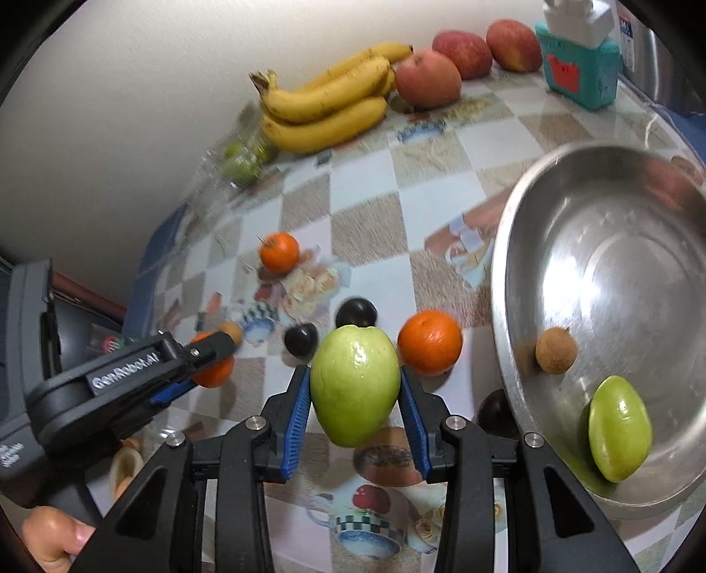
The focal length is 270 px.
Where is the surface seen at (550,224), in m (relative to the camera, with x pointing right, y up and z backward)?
(0.129, 0.051, -0.135)

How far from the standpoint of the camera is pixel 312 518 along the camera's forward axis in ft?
0.496

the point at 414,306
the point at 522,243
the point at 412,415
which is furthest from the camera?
the point at 414,306

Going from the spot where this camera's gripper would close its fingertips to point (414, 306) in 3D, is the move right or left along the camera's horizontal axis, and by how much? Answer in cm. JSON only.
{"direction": "right", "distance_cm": 4.0}

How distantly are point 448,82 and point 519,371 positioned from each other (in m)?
0.268

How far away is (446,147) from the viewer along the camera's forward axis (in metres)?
0.202

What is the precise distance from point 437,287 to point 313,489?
169 millimetres

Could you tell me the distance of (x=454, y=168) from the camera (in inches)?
7.53

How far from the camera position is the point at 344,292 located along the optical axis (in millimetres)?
205

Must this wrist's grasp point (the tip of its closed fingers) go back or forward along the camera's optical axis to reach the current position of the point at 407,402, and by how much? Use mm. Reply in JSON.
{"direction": "back", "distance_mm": 36}

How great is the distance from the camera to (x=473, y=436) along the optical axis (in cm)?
6.6

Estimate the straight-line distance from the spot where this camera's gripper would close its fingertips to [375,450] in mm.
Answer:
64

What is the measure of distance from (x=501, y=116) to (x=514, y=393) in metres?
0.246

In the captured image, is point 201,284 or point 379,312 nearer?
point 379,312

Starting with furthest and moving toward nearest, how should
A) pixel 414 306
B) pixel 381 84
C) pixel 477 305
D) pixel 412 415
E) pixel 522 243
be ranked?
pixel 381 84 → pixel 414 306 → pixel 477 305 → pixel 522 243 → pixel 412 415

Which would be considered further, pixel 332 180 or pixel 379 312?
pixel 332 180

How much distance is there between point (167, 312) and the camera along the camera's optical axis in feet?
1.196

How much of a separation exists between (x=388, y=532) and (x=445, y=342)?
129mm

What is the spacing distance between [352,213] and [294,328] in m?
0.110

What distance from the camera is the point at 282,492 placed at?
0.170m

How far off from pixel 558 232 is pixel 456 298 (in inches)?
3.38

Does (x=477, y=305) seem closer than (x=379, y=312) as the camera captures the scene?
Yes

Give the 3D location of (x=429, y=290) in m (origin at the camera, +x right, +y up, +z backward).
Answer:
(0.051, 0.008, -0.173)

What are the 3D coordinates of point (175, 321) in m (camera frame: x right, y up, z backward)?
(-0.259, -0.028, -0.339)

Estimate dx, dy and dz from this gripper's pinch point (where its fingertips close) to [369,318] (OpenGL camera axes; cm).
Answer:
(1.0, 2.7, -4.2)

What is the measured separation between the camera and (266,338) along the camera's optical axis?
232 mm

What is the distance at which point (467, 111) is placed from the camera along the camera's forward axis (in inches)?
8.07
